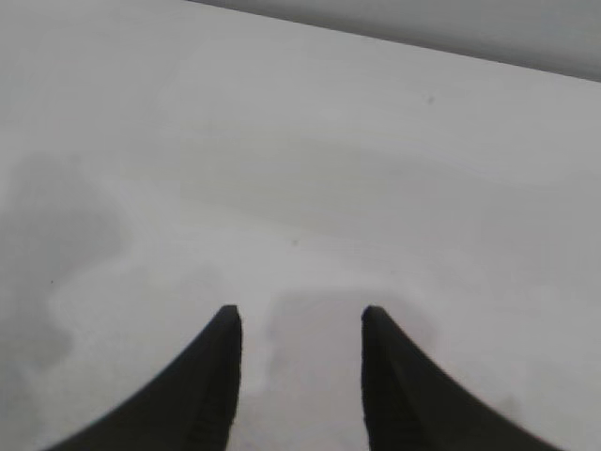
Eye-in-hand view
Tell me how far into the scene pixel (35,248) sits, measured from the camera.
28.6 cm or so.

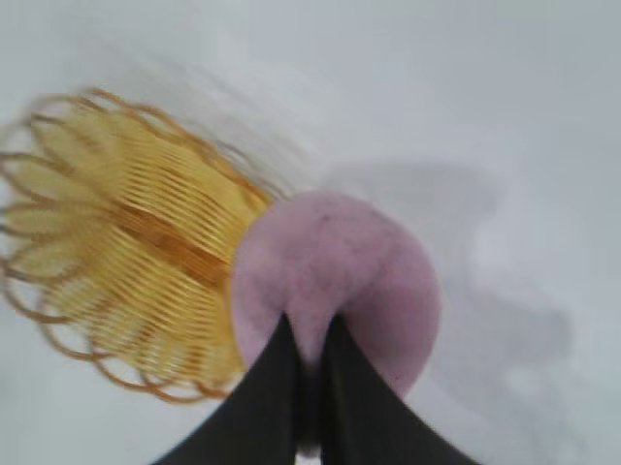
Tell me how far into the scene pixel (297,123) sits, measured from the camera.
25.5 cm or so.

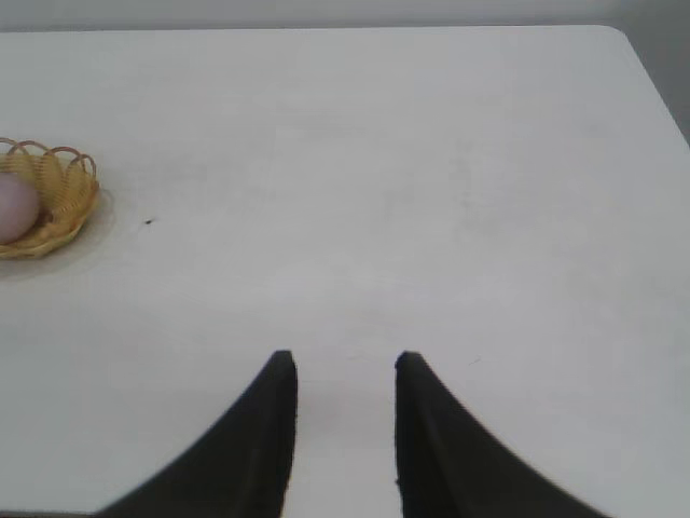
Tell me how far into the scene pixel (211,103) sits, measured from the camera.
57.6 cm or so.

